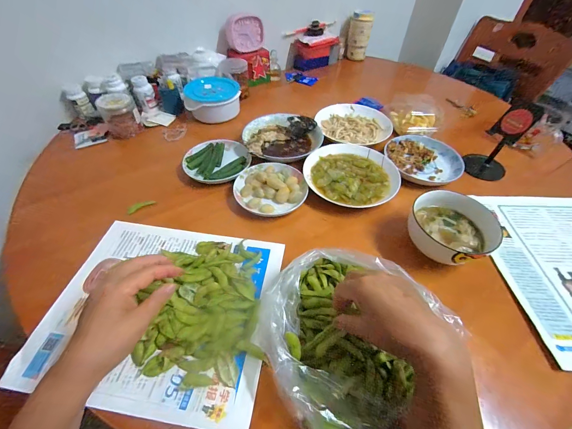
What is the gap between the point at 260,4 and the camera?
0.99 meters

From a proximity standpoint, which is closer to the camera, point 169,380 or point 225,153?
point 169,380

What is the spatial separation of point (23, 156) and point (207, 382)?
0.88 metres

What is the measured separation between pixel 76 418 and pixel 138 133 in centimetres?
66.7

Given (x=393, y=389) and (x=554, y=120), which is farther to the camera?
(x=554, y=120)

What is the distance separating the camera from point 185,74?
32.30 inches

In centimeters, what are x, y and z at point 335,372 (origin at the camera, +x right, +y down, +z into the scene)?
(6.1, 19.6, 32.2)

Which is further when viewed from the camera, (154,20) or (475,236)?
(154,20)

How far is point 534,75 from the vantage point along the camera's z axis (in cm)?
105.2

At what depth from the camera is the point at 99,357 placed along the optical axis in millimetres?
259

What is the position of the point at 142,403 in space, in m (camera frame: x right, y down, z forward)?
(-0.178, 0.235, 0.323)

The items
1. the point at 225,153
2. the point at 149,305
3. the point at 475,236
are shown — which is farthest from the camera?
the point at 225,153

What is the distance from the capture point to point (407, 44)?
4.231 feet

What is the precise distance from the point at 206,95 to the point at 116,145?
273 mm

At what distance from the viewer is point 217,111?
29.79 inches

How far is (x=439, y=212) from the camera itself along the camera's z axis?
0.49m

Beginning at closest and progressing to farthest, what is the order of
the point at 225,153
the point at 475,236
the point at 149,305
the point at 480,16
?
the point at 149,305
the point at 475,236
the point at 225,153
the point at 480,16

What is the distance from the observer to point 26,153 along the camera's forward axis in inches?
30.05

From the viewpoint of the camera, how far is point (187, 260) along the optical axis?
41.6 cm

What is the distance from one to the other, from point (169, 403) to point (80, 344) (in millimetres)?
141

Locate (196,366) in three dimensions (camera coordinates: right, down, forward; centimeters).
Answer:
(-12.0, 20.5, 35.1)

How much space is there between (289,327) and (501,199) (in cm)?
54.1

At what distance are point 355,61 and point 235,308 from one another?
3.813 ft
